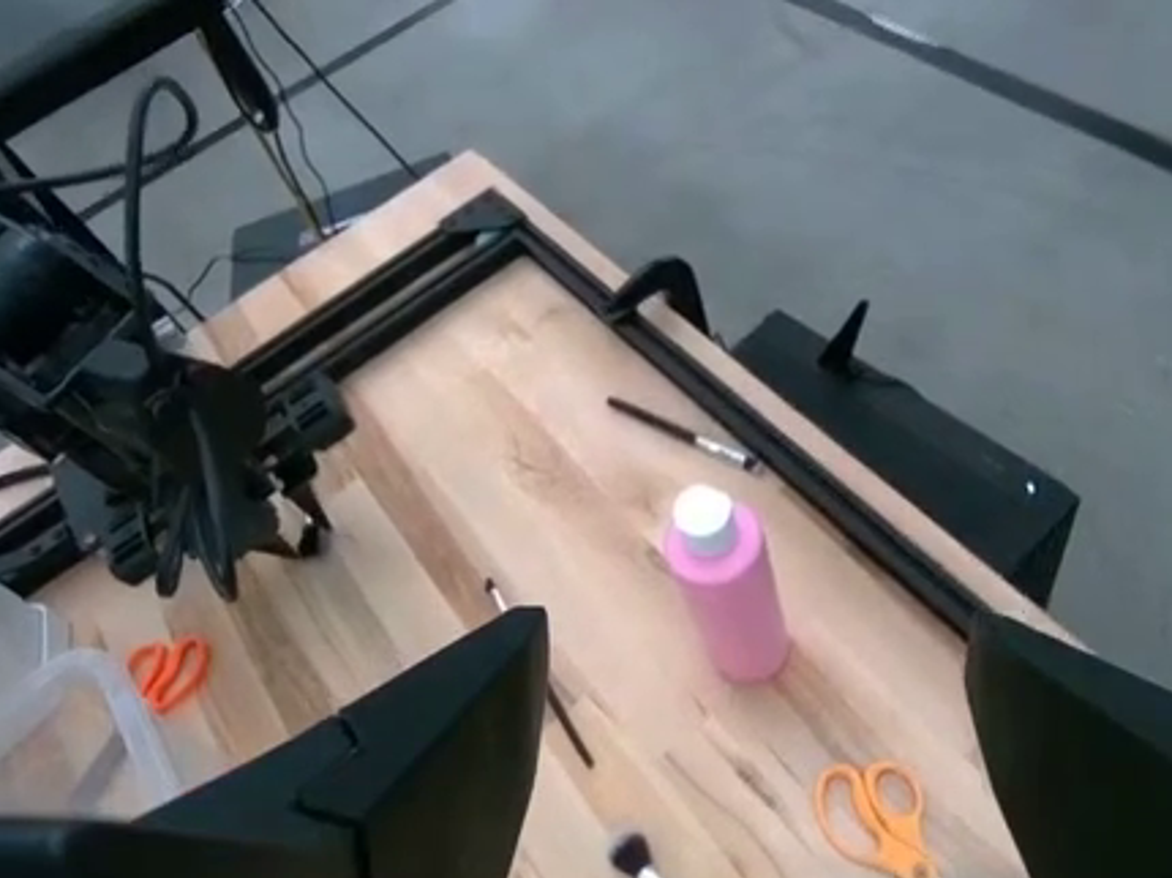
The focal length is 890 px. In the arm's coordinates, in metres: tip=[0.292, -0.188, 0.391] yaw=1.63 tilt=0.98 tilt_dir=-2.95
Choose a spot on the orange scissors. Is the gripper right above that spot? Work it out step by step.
Orange scissors: pixel (898, 854)
Spot straight below the gripper: below the picture
Gap right in the picture ~ 0.028 m
Gap up in the picture ~ 0.062 m
Picture right, in the arm's axes = (cos(yaw), sin(yaw)) = (cos(1.63), sin(1.63)) = (-0.059, 0.998)
Picture up, in the arm's axes = (-sin(yaw), cos(yaw)) = (-0.998, -0.059)
Move = gap right * picture right + gap up * picture up = 0.028 * (-0.059, 0.998) + 0.062 * (-0.998, -0.059) = (-0.064, 0.024) m
Target = tip + move = (0.292, -0.188) + (-0.064, 0.024) = (0.228, -0.164) m
Distance to move = sqrt((-0.064)**2 + 0.024**2) = 0.068 m
Lined up (within 0.02 m)? 0.068 >= 0.02, so no
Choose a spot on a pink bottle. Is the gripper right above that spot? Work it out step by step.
Pink bottle: pixel (715, 543)
Spot straight below the gripper: below the picture
Gap right in the picture ~ -0.042 m
Gap up in the picture ~ 0.170 m
Picture right, in the arm's axes = (cos(yaw), sin(yaw)) = (cos(1.63), sin(1.63)) = (-0.059, 0.998)
Picture up, in the arm's axes = (-sin(yaw), cos(yaw)) = (-0.998, -0.059)
Move = gap right * picture right + gap up * picture up = -0.042 * (-0.059, 0.998) + 0.170 * (-0.998, -0.059) = (-0.167, -0.052) m
Target = tip + move = (0.292, -0.188) + (-0.167, -0.052) = (0.125, -0.240) m
Distance to move = sqrt((-0.167)**2 + (-0.052)**2) = 0.175 m
Lined up (within 0.02 m)? 0.175 >= 0.02, so no
